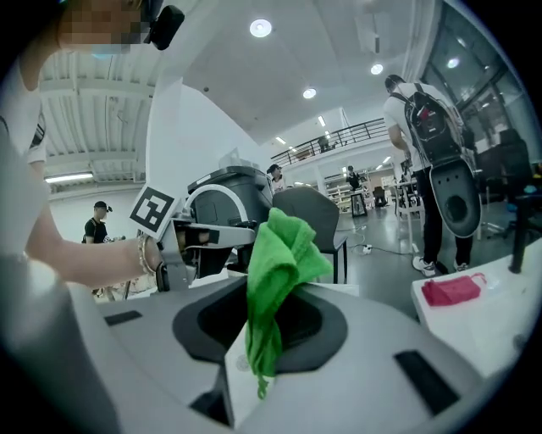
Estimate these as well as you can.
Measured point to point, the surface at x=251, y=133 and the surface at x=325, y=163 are 3.9 m apart.
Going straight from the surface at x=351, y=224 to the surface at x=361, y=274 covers 2.2 m.
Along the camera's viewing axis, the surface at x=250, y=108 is 4.4 m out.
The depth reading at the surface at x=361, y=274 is 1.0 m.
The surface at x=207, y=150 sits 2.0 m from the camera.
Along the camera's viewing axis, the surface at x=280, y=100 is 4.1 m out.
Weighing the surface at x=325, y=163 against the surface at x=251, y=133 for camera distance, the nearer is the surface at x=325, y=163.
